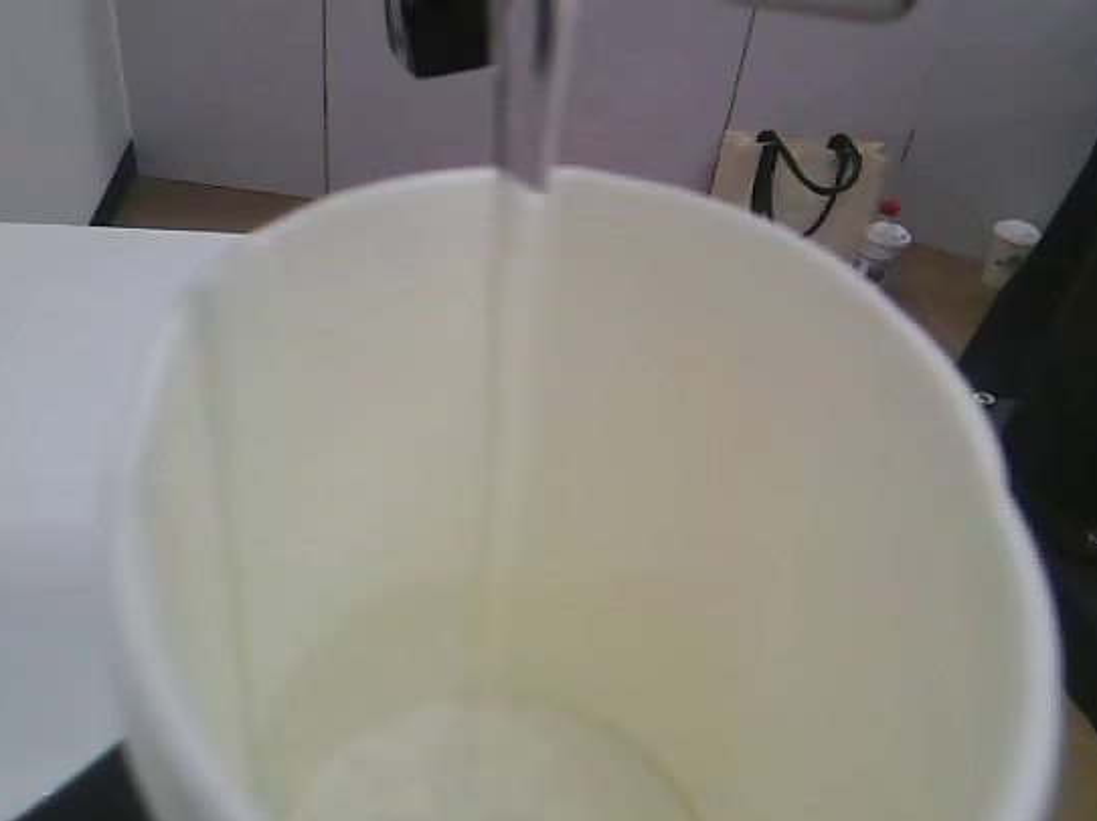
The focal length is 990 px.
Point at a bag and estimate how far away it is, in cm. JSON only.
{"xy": [818, 187], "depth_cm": 198.7}
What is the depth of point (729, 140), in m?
1.95
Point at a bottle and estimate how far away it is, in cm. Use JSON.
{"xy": [887, 237], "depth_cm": 191.8}
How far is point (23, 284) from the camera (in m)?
0.41
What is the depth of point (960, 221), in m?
2.12
